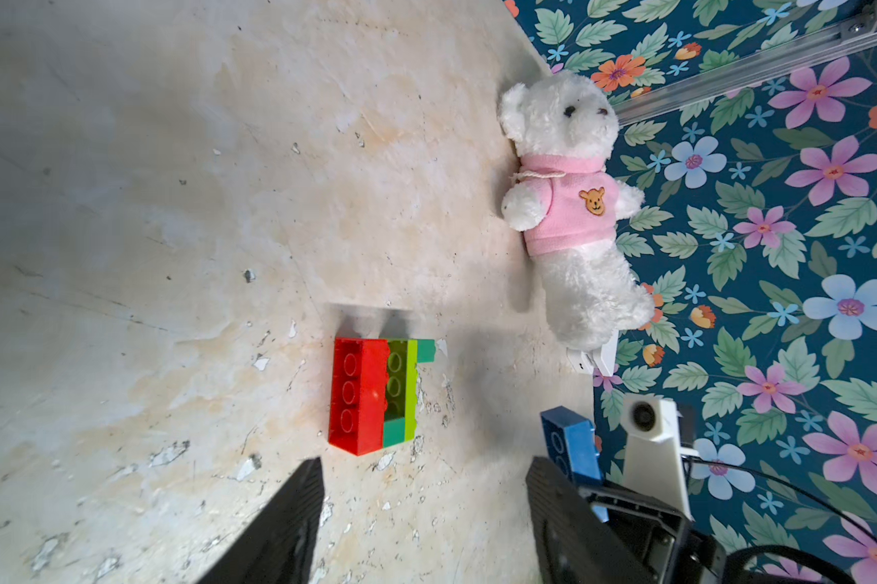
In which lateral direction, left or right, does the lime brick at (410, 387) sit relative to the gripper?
Left
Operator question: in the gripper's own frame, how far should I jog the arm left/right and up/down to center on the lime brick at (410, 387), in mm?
15 mm left; 80 mm down
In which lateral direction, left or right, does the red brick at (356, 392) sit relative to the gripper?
Left
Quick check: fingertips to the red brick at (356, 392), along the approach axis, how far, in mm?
95 mm
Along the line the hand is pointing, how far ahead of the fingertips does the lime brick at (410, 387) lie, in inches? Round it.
5 in
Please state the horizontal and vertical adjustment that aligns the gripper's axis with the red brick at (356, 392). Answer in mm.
46 mm left; 62 mm down
